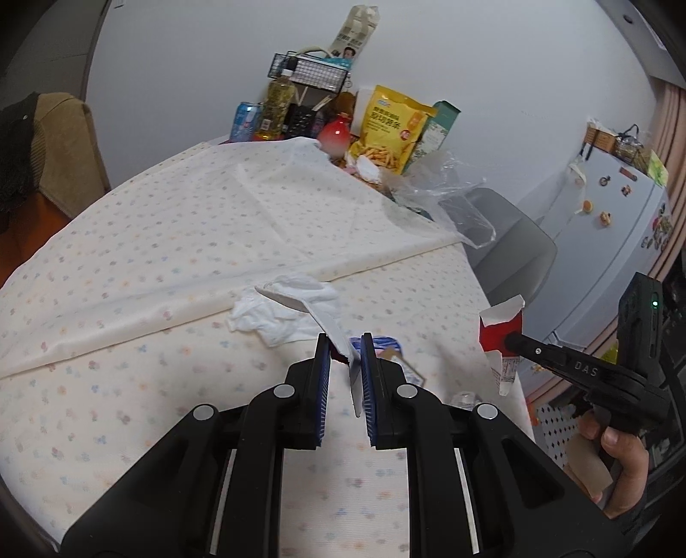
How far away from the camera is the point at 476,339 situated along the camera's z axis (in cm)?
34.3

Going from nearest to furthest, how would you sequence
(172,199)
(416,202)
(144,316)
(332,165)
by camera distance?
1. (144,316)
2. (172,199)
3. (416,202)
4. (332,165)

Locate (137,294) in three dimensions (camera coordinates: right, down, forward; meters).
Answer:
(-0.191, 0.018, 0.190)

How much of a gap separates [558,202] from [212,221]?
1413 millimetres

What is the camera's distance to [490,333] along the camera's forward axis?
21.6 cm

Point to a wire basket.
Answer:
(315, 73)

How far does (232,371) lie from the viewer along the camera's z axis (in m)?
0.187

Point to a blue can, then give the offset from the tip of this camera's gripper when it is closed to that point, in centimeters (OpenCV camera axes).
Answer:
(245, 121), offset (-23.9, -41.2, 40.9)

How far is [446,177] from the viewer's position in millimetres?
455

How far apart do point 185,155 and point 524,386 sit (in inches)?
65.18

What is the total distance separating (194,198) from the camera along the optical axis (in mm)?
335

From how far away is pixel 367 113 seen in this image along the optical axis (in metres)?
0.704

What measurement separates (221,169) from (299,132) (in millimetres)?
436

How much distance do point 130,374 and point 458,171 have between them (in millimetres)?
561

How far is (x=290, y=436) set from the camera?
6.2 centimetres

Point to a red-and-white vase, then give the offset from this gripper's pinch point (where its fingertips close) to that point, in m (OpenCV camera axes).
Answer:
[337, 136], offset (-0.016, -0.434, 0.561)

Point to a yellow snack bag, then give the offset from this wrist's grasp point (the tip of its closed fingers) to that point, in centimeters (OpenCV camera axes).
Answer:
[392, 129], offset (15.2, -47.5, 57.4)

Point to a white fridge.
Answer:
[600, 215]

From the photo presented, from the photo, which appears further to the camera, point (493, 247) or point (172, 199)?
point (493, 247)

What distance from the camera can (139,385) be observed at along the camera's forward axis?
141 millimetres

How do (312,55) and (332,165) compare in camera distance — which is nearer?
(332,165)

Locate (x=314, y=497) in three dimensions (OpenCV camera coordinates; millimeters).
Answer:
(-20, 155, 134)
